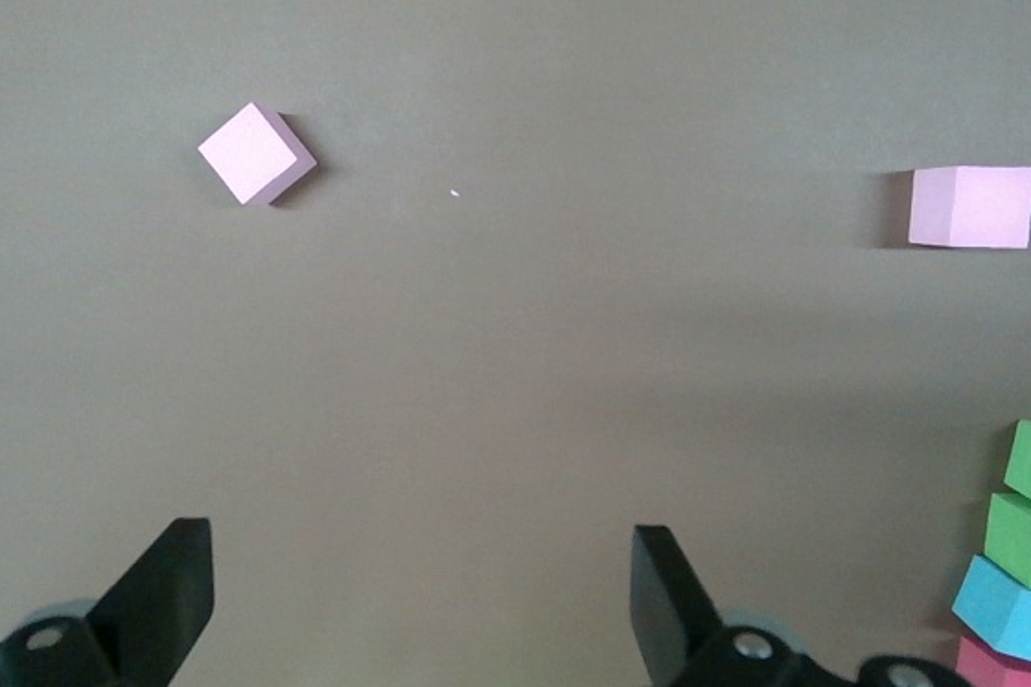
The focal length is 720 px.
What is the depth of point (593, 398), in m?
0.656
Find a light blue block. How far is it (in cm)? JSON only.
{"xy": [1007, 614], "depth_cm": 60.3}
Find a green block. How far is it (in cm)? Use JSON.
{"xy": [1020, 523], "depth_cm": 60.5}
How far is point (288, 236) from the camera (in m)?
0.655
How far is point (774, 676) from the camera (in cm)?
9.8
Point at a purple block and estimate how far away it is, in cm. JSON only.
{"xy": [254, 153], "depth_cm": 58.5}
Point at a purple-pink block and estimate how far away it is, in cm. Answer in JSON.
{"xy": [963, 205], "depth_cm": 55.3}
